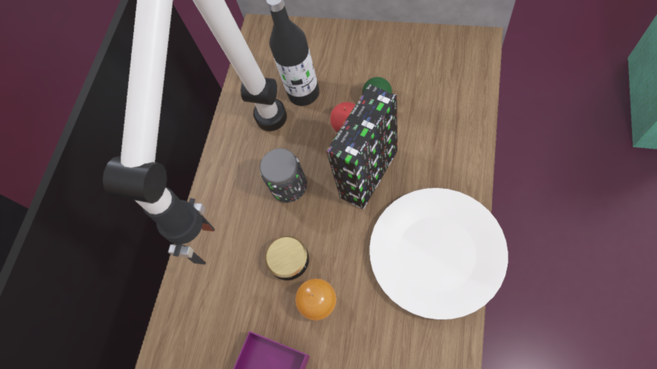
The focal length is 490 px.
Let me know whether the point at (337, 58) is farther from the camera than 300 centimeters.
No
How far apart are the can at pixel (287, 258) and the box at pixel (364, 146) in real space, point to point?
Around 28.7 centimeters
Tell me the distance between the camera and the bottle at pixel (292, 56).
Around 98.9 centimeters
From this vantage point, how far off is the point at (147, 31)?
Around 63.0 centimeters
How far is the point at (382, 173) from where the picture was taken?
Around 103.8 centimeters
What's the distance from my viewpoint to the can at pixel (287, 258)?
Around 97.3 centimeters
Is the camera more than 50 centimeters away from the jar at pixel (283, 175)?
Yes
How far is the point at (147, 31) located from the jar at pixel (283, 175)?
Around 40.6 centimeters
